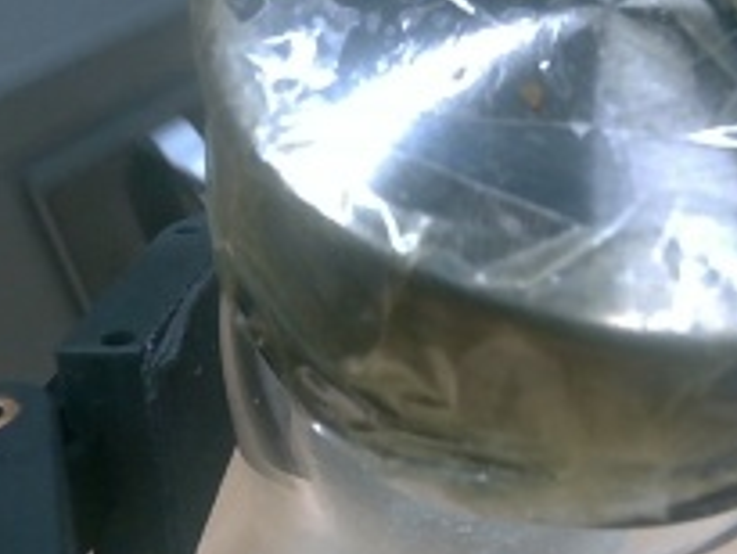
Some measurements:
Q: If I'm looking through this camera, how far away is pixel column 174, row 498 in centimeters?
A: 8.2
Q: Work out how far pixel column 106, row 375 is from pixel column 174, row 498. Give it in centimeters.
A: 1.6
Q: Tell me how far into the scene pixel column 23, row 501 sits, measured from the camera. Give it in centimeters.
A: 6.2
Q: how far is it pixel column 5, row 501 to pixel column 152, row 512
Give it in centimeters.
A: 2.1
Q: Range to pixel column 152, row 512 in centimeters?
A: 8.1
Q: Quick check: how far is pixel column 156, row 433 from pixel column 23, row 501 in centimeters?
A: 1.6
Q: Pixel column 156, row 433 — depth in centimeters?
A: 7.8
